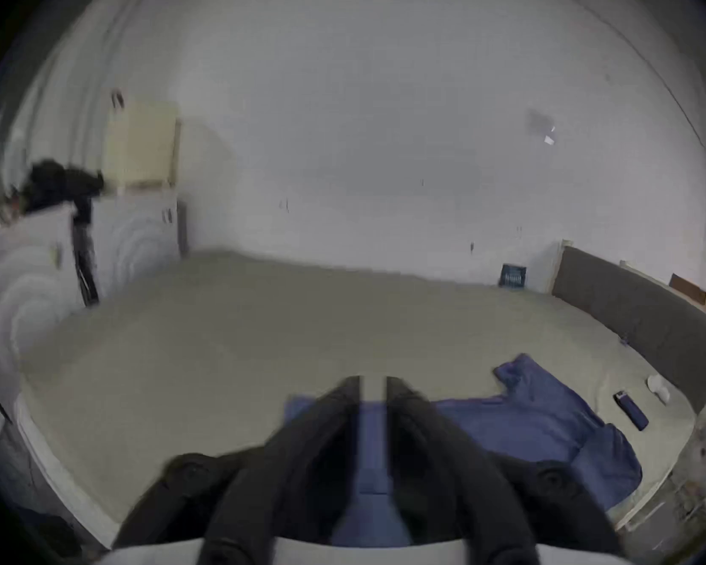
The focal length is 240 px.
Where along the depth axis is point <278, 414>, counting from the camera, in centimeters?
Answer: 35cm
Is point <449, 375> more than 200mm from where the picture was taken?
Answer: yes
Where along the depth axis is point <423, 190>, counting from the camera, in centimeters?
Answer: 107cm
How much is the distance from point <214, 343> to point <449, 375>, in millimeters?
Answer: 523mm
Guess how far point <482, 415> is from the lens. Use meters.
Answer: 0.37m
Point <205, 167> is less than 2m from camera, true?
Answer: yes
